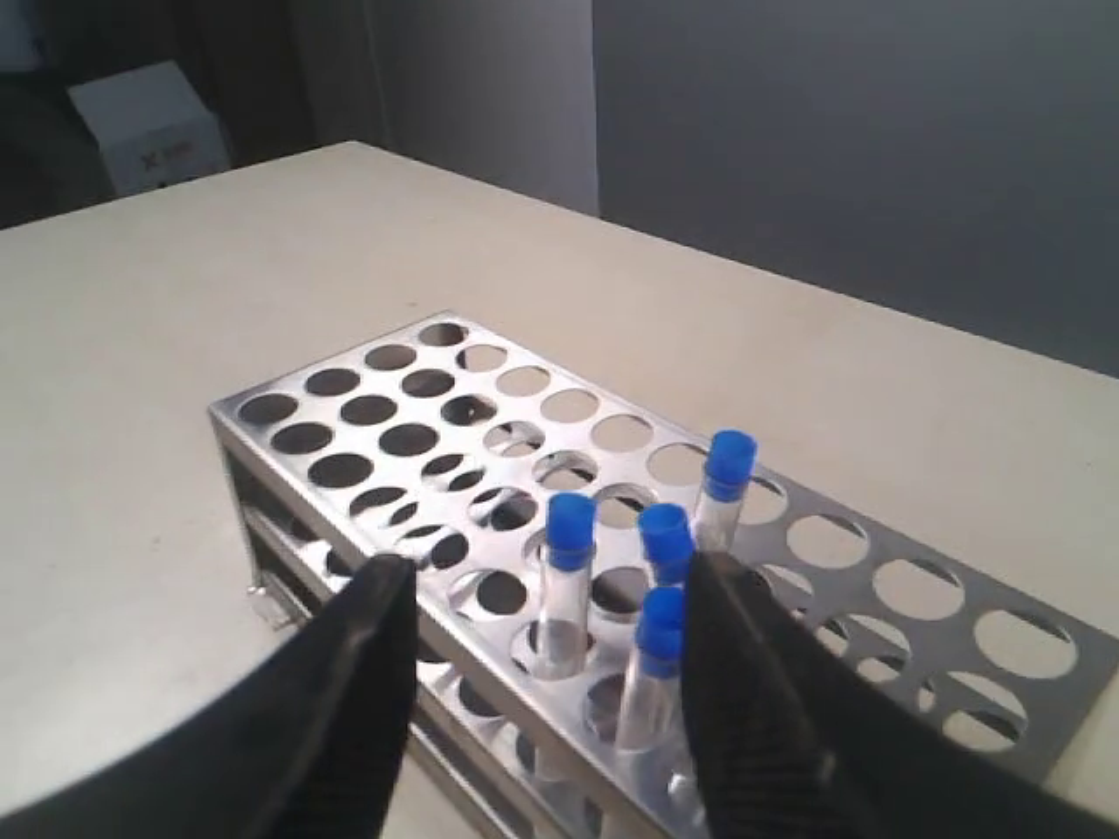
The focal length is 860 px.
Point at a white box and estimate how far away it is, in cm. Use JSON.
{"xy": [158, 135], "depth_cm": 147.3}
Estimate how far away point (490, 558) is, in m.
0.241
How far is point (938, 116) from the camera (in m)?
0.764
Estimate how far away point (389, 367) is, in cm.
35.0
